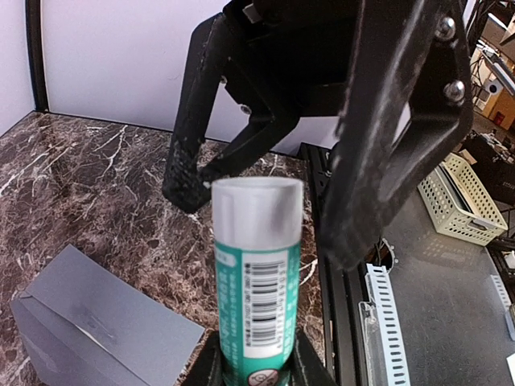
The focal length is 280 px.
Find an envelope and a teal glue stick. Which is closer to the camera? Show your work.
Envelope: pixel (90, 329), depth ≈ 25.1 cm
Teal glue stick: pixel (256, 209), depth ≈ 6.0 cm
Comparison: 6.0 < 25.1
Closer to the camera: teal glue stick
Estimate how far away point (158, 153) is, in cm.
51.2
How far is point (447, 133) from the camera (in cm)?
7.0
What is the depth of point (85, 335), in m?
0.244
